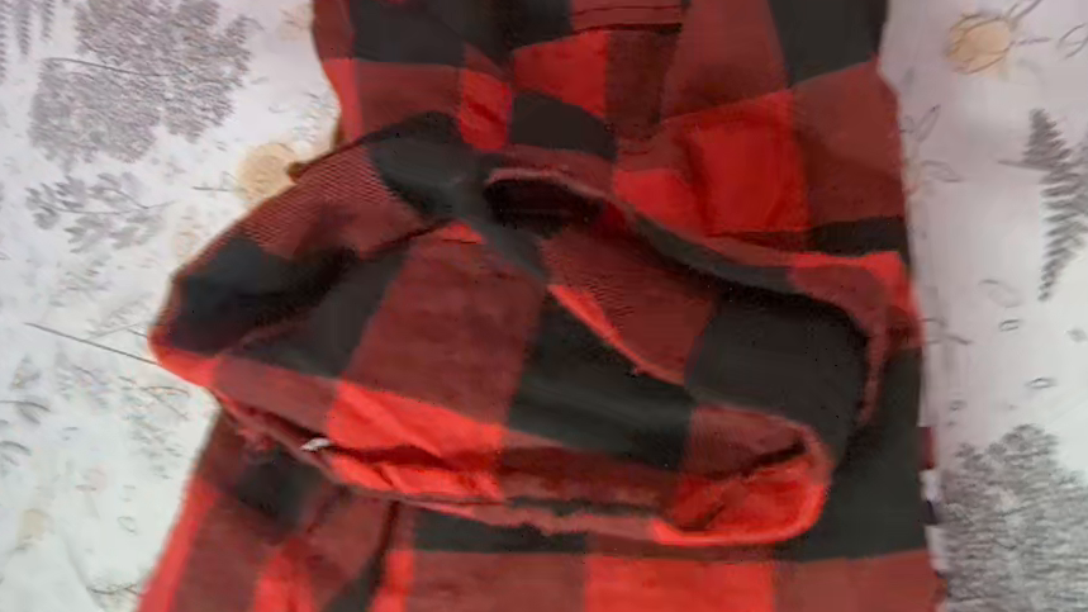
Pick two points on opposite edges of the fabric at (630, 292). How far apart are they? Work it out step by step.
Actual size ~ 17.7 cm
Edge pixels: (219, 240), (919, 329)
Size in pixels = sqrt((919 - 219)**2 + (329 - 240)**2) = 706 px
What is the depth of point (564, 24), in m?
0.30
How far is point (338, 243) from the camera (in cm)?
22.1
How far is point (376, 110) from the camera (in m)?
0.27
